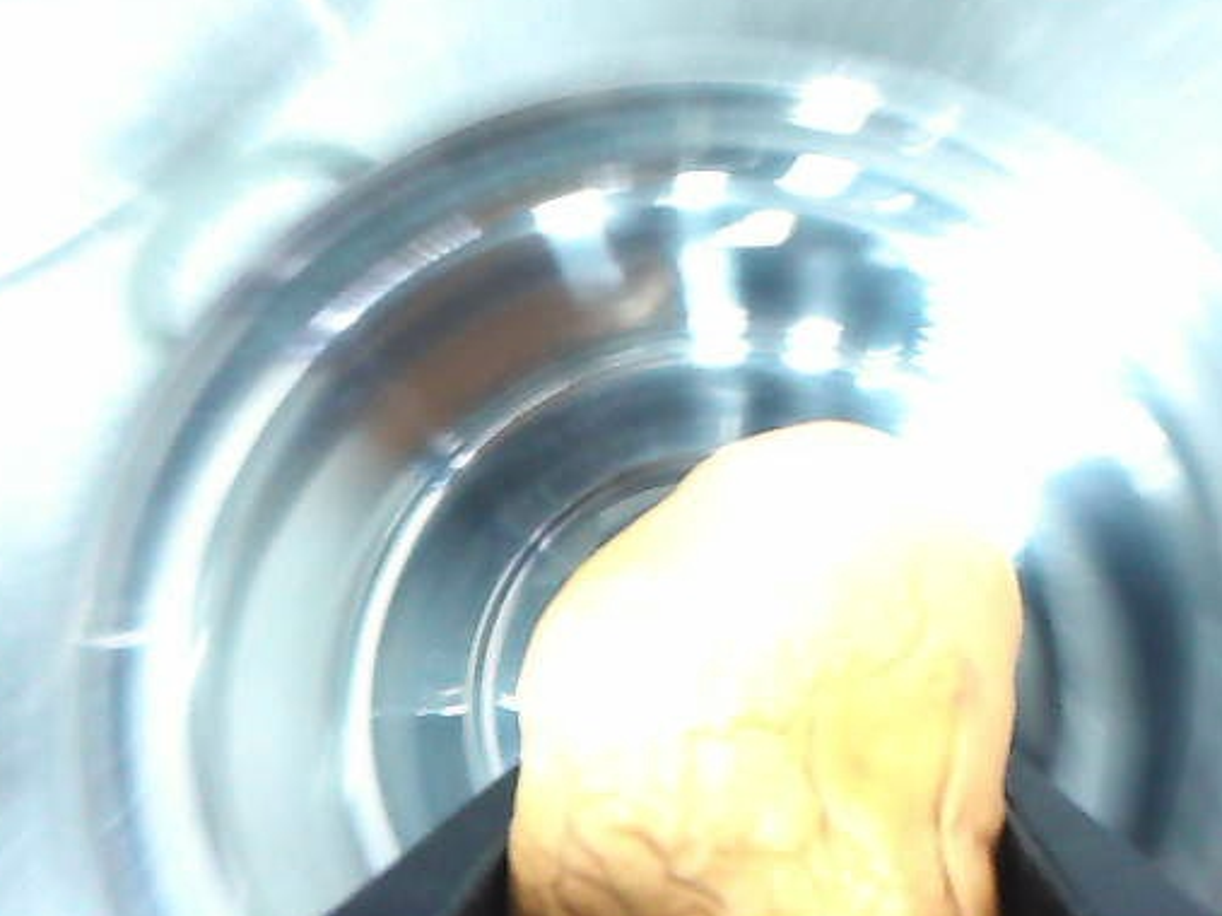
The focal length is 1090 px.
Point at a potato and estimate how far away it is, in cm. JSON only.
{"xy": [770, 680], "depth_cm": 9.6}
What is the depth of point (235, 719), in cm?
24.7
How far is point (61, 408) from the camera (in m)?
0.370
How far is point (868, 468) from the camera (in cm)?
11.1
